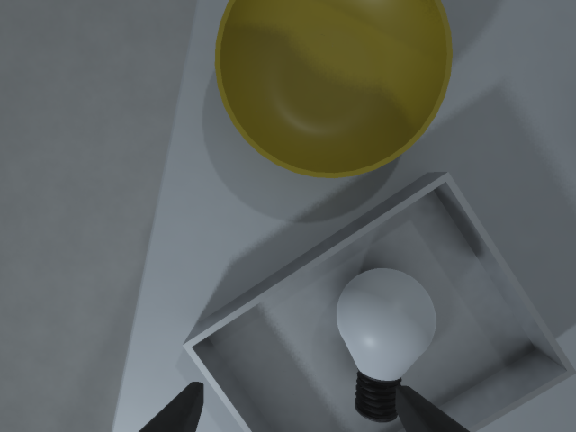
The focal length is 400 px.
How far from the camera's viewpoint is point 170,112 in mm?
848

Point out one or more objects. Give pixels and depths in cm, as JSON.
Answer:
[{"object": "tray", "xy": [308, 355], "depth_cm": 26.6}, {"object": "bowl", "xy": [333, 79], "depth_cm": 24.7}, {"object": "bulb", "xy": [383, 335], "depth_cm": 20.8}]

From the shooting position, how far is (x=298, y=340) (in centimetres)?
26.5

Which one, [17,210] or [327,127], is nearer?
[327,127]

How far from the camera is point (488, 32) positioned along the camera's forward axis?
24.9cm

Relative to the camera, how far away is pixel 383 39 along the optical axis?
9.53 inches

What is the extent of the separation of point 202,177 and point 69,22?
80.4 cm

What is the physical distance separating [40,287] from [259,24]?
0.90 meters

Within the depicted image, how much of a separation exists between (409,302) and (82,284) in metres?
0.87

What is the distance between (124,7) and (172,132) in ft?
2.44

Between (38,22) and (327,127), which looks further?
(38,22)

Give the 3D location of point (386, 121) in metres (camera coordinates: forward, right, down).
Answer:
(0.242, 0.059, -0.057)

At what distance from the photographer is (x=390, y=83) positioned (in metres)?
0.24

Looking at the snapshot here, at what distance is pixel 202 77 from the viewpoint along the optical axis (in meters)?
0.25

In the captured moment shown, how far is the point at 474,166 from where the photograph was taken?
257mm

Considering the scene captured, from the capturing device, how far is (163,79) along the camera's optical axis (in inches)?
33.12

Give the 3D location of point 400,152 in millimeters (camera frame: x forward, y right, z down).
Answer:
(222, 62, -35)
